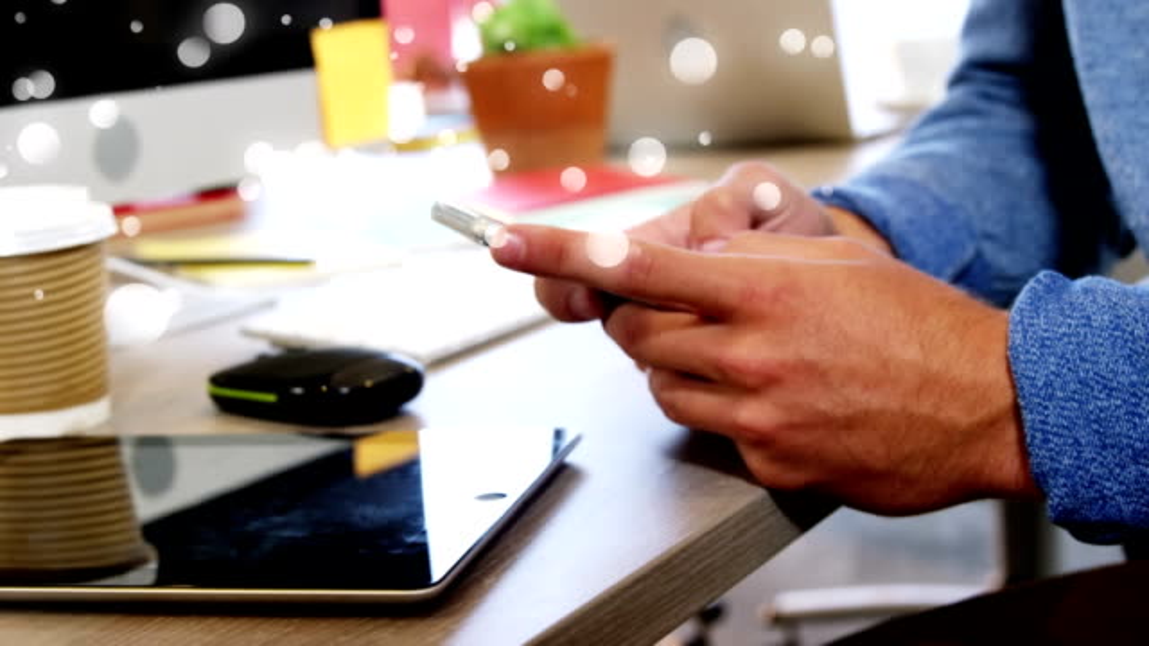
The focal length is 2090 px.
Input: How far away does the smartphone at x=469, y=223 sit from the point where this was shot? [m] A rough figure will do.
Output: 0.91 m.
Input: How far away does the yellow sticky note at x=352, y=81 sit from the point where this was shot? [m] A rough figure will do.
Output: 1.56 m.
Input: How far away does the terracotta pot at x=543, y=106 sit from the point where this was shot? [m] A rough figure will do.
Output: 1.49 m.
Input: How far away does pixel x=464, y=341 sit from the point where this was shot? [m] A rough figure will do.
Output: 1.06 m.
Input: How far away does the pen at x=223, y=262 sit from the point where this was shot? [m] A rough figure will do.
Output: 1.26 m.
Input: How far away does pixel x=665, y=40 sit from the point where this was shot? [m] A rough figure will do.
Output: 1.64 m.
